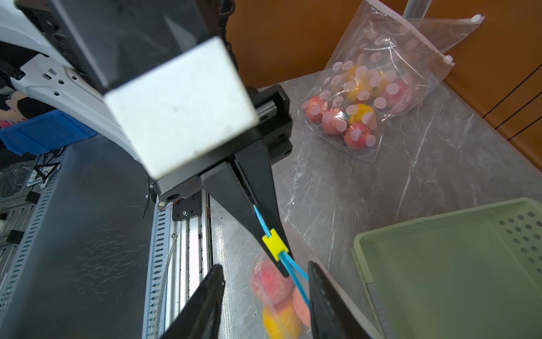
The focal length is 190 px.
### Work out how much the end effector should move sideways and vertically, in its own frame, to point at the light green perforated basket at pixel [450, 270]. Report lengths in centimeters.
You'd move 32.7 cm to the right and 21.7 cm down.

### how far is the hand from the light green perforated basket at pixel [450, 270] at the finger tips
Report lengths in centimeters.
Around 42.5 cm to the light green perforated basket.

